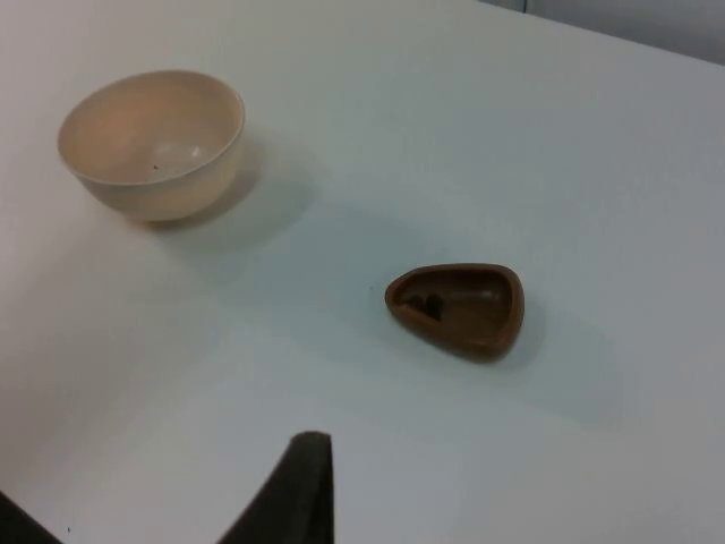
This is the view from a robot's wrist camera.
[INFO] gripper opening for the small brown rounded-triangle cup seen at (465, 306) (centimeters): 8.6
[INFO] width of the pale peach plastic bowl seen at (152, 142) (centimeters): 13.8
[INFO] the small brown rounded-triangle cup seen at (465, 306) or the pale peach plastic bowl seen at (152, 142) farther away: pale peach plastic bowl
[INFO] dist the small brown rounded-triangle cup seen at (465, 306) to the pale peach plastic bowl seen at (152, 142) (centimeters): 31.9
